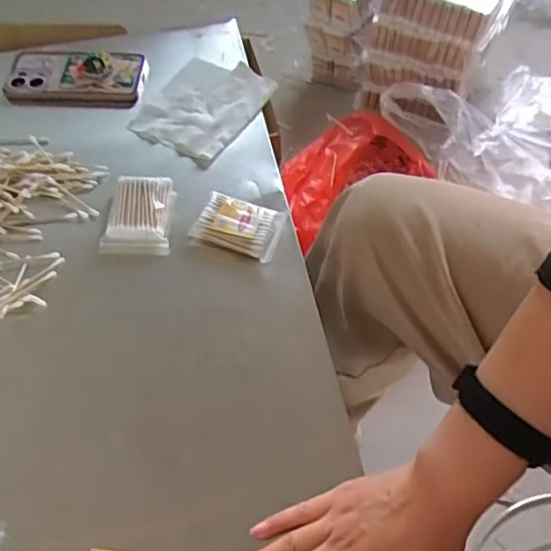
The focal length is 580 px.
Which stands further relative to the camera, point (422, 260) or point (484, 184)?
point (484, 184)

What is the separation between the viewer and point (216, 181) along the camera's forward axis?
0.623 metres

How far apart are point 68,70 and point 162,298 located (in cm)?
33.8

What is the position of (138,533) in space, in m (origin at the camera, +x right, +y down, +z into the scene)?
(-0.104, 0.196, 0.440)

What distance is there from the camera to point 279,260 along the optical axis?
563 millimetres

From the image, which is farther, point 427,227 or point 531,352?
point 427,227

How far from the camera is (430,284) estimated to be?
47.9 cm

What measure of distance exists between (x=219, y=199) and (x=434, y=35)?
694 millimetres

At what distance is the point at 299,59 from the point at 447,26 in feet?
1.230

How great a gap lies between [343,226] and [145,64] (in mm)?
349

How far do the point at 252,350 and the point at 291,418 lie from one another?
7.0 centimetres

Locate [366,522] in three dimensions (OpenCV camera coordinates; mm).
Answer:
(63, 173, 406)

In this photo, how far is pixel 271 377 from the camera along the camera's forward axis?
0.504 metres

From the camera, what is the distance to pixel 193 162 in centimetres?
62.2

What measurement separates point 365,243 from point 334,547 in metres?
0.256

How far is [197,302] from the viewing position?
545mm

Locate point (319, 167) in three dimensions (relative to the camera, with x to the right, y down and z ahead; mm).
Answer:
(80, -198, 1061)

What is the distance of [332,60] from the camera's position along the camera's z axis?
1.278m

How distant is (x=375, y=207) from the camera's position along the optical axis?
1.707ft

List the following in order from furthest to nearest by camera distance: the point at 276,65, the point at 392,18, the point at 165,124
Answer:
the point at 276,65
the point at 392,18
the point at 165,124

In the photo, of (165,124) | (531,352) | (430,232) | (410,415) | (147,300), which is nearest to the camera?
(531,352)

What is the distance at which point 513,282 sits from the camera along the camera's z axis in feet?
1.447

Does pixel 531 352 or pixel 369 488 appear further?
pixel 369 488
